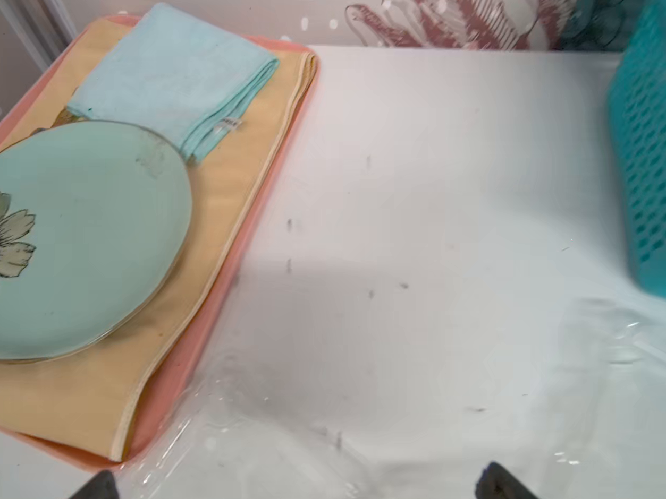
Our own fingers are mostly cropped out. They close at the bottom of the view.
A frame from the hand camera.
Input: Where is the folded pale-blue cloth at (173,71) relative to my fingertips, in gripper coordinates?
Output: Using the gripper's own axes, the move from the fingertips to the folded pale-blue cloth at (173,71) is 11.0 centimetres left, 10.3 centimetres up and 32.1 centimetres forward.
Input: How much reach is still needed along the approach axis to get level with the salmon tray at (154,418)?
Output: The remaining forward travel before the fingers are even with the salmon tray at (154,418) is 9.6 centimetres.
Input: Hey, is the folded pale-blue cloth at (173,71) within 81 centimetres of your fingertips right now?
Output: yes
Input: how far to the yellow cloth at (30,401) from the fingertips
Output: The yellow cloth at (30,401) lies roughly 19.3 centimetres from the fingertips.
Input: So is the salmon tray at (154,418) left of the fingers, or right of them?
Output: To line up with the salmon tray at (154,418), the gripper must shift left.
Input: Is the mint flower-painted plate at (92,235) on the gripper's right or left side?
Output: In the photo, the mint flower-painted plate at (92,235) is found to the left of the gripper.
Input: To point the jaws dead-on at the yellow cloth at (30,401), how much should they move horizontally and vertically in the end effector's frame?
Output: The sideways and vertical offset from the gripper's axis to the yellow cloth at (30,401) is 15.4 centimetres left and 6.5 centimetres down.
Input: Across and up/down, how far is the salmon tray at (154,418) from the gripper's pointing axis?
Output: The in-plane displacement from the gripper axis to the salmon tray at (154,418) amounts to 8.2 centimetres left and 7.7 centimetres down.
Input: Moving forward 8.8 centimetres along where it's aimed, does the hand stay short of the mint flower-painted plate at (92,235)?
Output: yes
